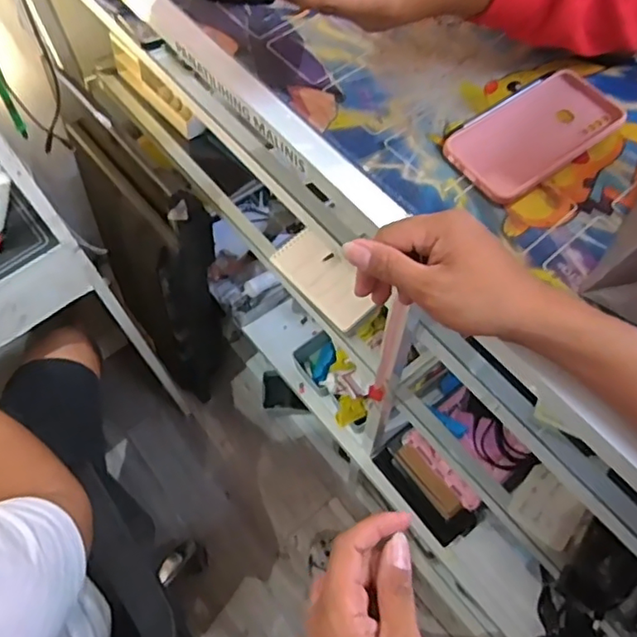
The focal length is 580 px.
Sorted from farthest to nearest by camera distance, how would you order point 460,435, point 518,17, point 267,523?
point 267,523
point 460,435
point 518,17

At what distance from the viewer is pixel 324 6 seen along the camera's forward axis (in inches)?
15.77

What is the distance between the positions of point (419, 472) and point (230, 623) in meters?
0.575

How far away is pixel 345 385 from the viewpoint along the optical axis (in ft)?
3.604

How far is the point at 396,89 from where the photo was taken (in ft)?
1.740

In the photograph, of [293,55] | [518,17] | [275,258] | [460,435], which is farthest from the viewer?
[460,435]

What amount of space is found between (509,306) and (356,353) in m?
0.555

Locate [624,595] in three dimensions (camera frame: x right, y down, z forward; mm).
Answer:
(385, 348, 727)

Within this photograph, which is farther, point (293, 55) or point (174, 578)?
point (174, 578)

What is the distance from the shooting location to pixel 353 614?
35.7 centimetres

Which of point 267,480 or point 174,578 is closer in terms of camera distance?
point 174,578

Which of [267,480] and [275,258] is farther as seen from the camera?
[267,480]

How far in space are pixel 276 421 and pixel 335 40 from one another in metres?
1.057

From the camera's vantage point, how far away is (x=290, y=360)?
1.222 meters

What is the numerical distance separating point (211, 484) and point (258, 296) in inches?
19.45

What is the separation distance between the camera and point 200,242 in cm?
106.3

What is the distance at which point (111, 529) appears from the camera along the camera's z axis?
2.527 feet

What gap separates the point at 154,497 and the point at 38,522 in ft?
2.621

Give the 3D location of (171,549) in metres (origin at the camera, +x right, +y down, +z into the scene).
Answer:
(-0.330, 0.518, 1.336)

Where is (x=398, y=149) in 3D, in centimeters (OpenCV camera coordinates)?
(7.0, -14.8, 49.8)

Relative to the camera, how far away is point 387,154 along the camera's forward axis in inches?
19.53

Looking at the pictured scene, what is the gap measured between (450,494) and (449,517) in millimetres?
40

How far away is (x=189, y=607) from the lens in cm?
127.0
